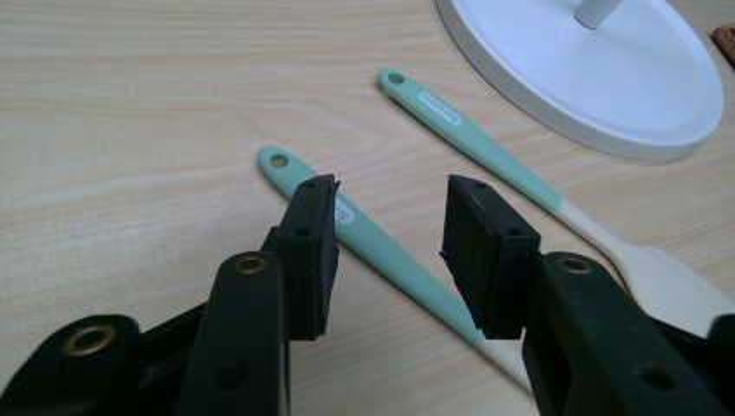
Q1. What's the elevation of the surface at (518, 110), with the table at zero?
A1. Its height is 0.0 centimeters.

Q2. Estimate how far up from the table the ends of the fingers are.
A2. The tips are 3.9 centimeters up.

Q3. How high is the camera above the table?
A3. It's 13.3 centimeters up.

